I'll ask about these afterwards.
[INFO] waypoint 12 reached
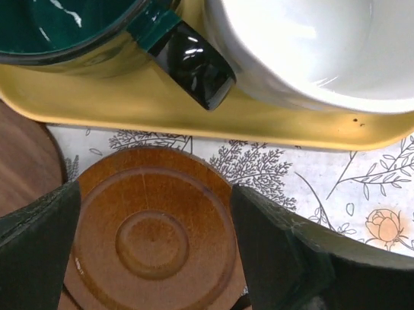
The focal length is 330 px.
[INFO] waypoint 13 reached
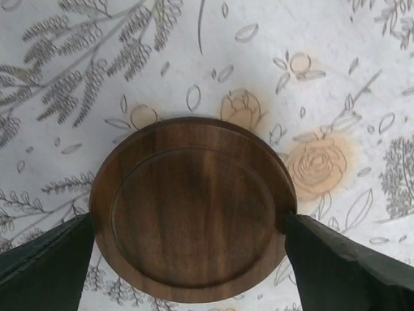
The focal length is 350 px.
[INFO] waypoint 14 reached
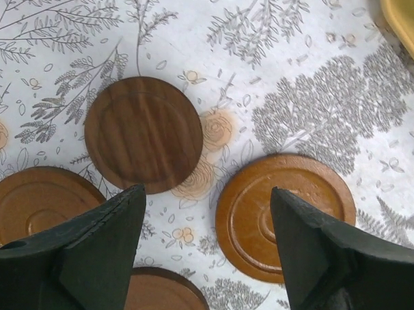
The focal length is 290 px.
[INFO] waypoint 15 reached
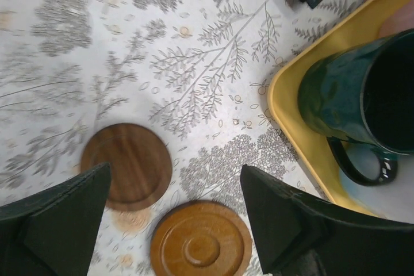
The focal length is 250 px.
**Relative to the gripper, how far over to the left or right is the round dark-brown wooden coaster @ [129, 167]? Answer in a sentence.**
I'd say 4.6 cm to the left.

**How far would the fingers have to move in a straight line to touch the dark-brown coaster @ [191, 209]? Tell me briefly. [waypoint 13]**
Approximately 0.7 cm.

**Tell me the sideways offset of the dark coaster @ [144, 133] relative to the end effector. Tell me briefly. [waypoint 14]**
4.9 cm to the left, roughly.

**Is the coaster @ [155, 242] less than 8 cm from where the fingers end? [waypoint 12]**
yep

